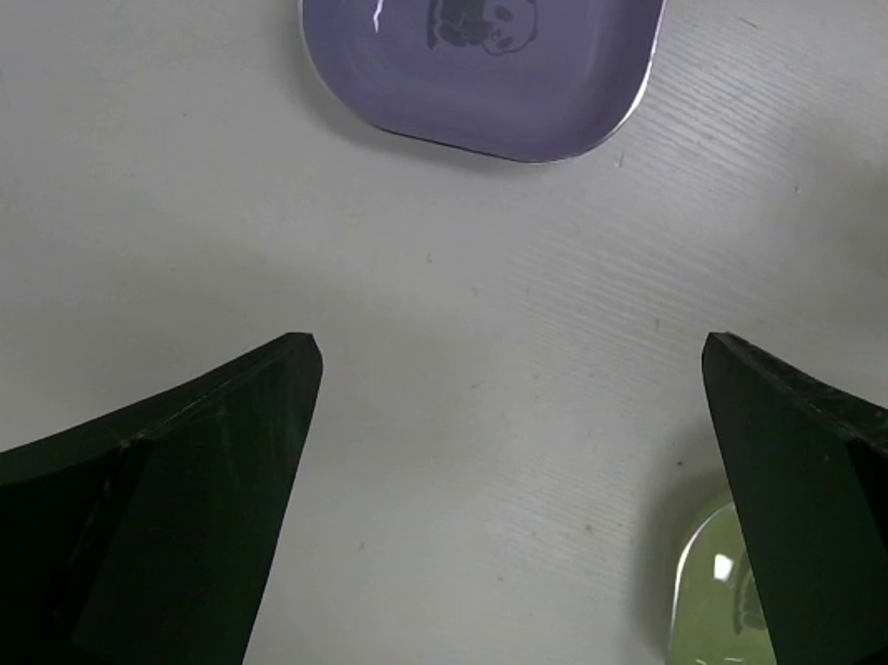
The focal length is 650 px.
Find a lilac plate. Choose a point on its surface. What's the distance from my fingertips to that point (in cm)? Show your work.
Where the fingertips would meet: pixel (507, 346), depth ≈ 14.9 cm
Lilac plate: pixel (483, 4), depth ≈ 28.9 cm
Ahead = object depth − fingertip depth = 28.9 − 14.9 = 14.0 cm
Right of the fingertips ≈ -1.7 cm
Down from the fingertips ≈ -13.7 cm
Straight-line distance = √(ahead² + right² + down²) = √(14.0² + (-1.7)² + (-13.7)²) = 19.7 cm
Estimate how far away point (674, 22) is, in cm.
29.8
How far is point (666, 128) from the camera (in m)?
0.303
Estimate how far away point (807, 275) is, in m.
0.317
